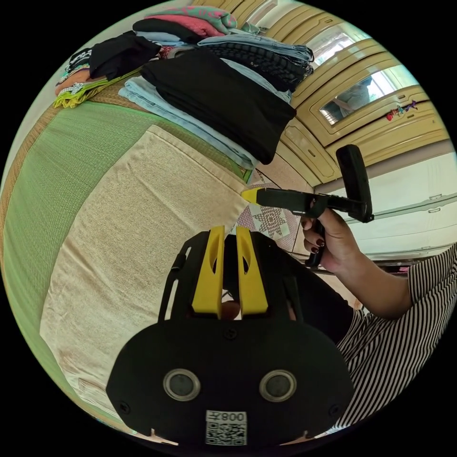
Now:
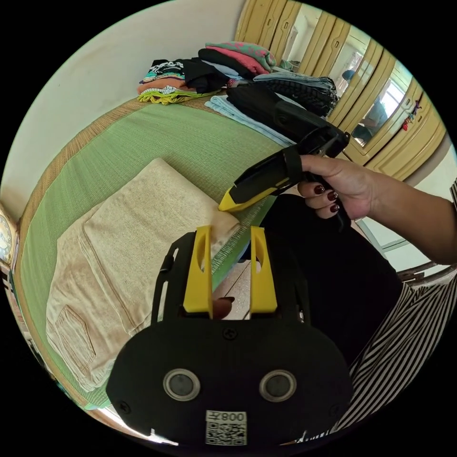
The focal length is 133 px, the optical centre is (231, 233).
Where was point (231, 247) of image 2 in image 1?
hidden
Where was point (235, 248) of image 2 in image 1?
hidden
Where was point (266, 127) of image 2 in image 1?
[199, 121]
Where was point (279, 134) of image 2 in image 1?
[220, 135]
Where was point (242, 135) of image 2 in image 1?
[160, 142]
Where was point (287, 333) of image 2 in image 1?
on the gripper
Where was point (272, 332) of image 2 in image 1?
on the gripper
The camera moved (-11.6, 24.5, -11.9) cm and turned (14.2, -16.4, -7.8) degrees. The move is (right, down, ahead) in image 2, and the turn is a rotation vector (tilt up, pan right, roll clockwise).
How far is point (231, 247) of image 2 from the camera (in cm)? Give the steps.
In image 1: hidden, so can't triangulate
Estimated depth ≈ 31.2 cm
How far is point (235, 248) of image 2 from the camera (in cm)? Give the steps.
In image 1: hidden, so can't triangulate
Estimated depth ≈ 31.5 cm
